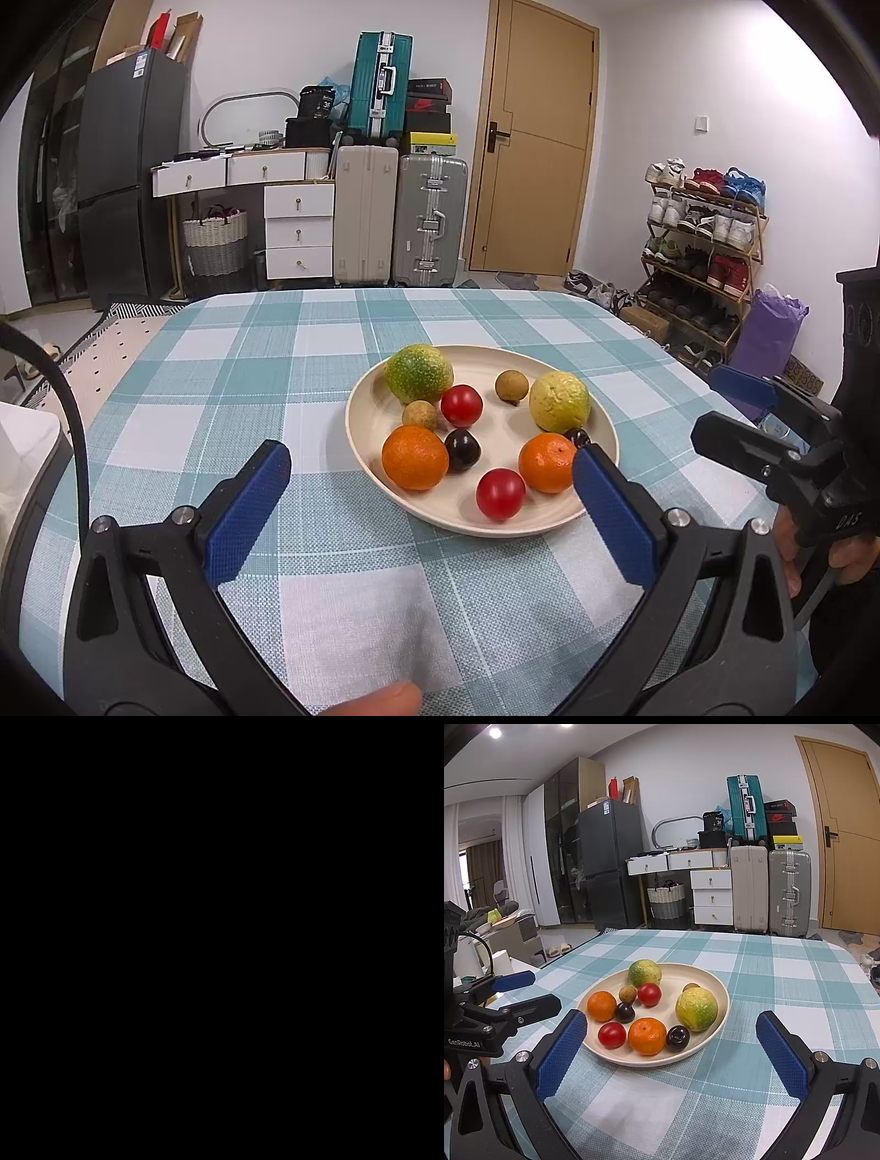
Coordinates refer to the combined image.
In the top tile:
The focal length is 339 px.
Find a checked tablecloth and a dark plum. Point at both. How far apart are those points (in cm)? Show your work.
Checked tablecloth: at (308, 384), depth ~ 34.7 cm
Dark plum: at (462, 449), depth ~ 25.2 cm
Difference in the image plane ~ 16.0 cm
Depth difference = 34.7 - 25.2 = 9.5 cm
Total distance = sqrt(difference in the image plane**2 + depth difference**2) = sqrt(16.0**2 + 9.5**2) = 18.6 cm
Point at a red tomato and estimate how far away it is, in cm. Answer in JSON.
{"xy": [462, 407], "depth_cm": 29.4}
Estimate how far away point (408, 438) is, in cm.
23.2
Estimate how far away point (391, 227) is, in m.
1.890
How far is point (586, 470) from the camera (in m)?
0.101
